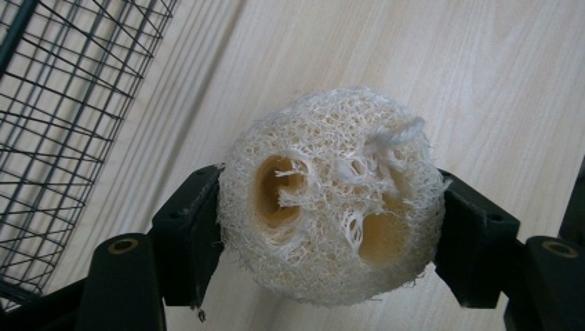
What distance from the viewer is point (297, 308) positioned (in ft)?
0.55

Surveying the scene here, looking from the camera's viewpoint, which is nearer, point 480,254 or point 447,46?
point 480,254

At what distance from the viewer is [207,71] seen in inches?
6.84

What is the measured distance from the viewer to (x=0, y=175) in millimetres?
169

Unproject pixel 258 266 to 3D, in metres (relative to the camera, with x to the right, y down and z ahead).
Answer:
(-0.008, 0.023, 0.069)

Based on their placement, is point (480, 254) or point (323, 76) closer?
point (480, 254)

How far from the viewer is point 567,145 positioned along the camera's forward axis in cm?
17.2

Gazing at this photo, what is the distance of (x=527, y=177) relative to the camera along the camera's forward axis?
0.560 ft

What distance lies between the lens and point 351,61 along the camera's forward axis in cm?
17.6

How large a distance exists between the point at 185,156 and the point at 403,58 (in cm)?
13.9

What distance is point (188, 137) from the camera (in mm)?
171

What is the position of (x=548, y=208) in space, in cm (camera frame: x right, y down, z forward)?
(14.6, 2.5, 16.9)

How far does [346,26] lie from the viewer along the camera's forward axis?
6.95 inches

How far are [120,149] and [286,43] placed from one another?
0.373 ft

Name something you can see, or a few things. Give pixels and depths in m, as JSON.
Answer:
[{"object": "loofah slice", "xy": [331, 197], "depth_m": 0.065}]

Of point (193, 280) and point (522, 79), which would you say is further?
point (522, 79)

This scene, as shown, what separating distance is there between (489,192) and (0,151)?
0.868 ft

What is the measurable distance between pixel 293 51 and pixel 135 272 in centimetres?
15.0
